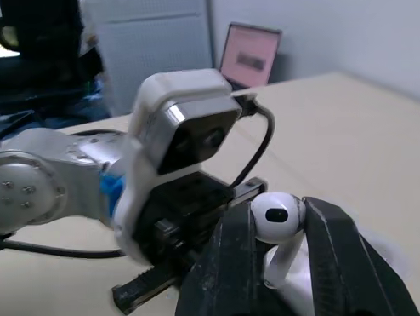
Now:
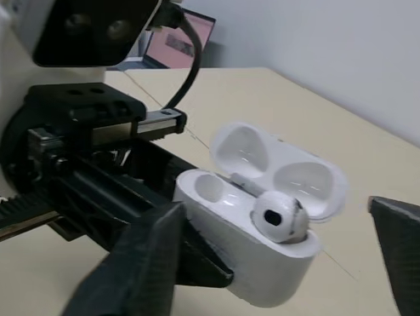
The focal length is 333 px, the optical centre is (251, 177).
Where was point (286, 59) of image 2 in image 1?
[357, 60]
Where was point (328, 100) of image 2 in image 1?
[406, 96]
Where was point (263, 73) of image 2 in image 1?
[335, 78]
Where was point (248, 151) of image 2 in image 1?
hidden
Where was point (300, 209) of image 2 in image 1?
moved
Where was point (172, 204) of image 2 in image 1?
on the gripper
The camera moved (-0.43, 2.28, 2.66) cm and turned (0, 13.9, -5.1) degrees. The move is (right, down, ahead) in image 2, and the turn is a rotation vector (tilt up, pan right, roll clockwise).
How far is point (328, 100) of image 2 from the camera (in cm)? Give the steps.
Same point in image 1: (406, 96)
Lens distortion: small
Corrected for the turn = (406, 96) rotated by (0, -13.9, 5.1) degrees = (322, 112)
Disparity in y = 112 − 100 = 12 px
Pixels from centre = 112 − 177 = -65 px
Depth = (focal length × move down − pixels from centre × move ahead) ÷ disparity = (333 × 2.28 − (-65) × 2.66) ÷ 12 = (759.24 − (-172.9)) ÷ 12 = 932.14 ÷ 12 = 77.7 cm
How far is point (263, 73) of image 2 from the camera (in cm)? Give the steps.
Same point in image 1: (335, 78)
Lens distortion: small
Corrected for the turn = (335, 78) rotated by (0, -13.9, 5.1) degrees = (261, 85)
Disparity in y = 85 − 73 = 12 px
Pixels from centre = 85 − 177 = -92 px
Depth = (focal length × move down − pixels from centre × move ahead) ÷ disparity = (333 × 2.28 − (-92) × 2.66) ÷ 12 = (759.24 − (-244.72)) ÷ 12 = 1003.96 ÷ 12 = 83.7 cm
